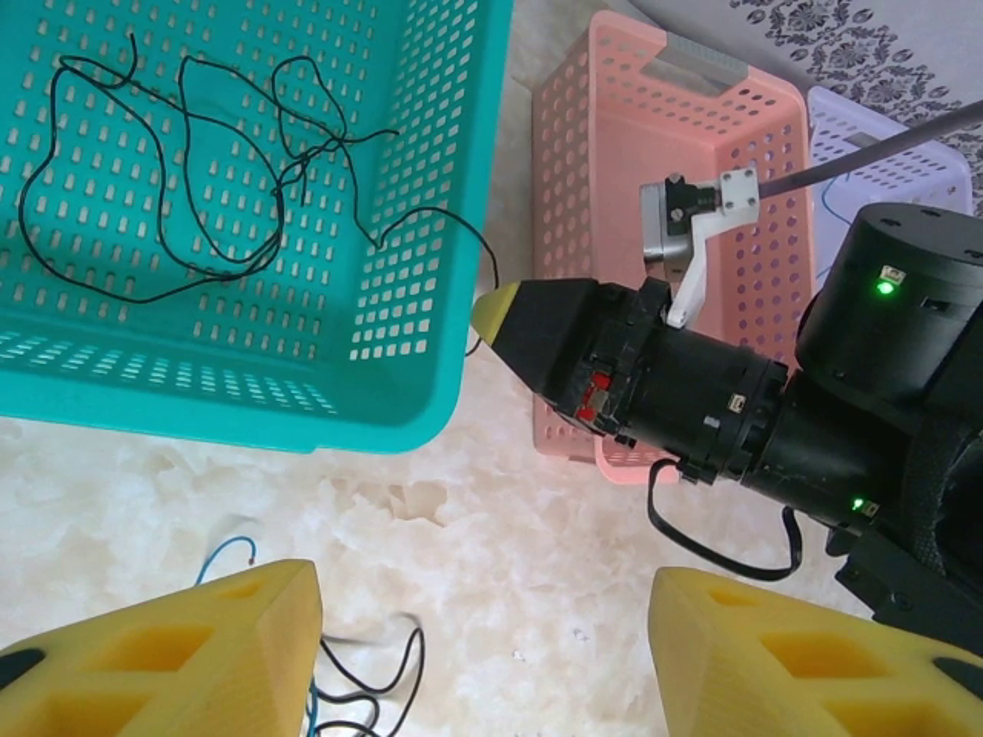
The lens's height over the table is 14 inches.
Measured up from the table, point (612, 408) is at 7 inches.
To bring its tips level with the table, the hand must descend 11 inches.
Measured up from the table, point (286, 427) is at 4 inches.
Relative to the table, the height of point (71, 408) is 4 inches.
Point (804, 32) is 2 inches above the table.
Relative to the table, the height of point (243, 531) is 0 inches.
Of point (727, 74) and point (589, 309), point (589, 309) is higher.
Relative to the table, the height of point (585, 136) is 3 inches.
